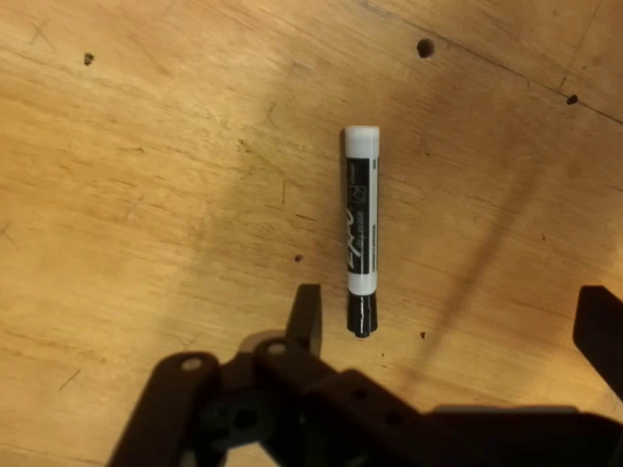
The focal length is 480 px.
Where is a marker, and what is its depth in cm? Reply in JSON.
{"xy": [362, 227], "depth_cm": 25.5}
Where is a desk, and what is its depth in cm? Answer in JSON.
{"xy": [125, 194], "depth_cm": 25.1}
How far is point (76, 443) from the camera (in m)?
0.284
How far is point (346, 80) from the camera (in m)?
0.251
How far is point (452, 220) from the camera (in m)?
0.280
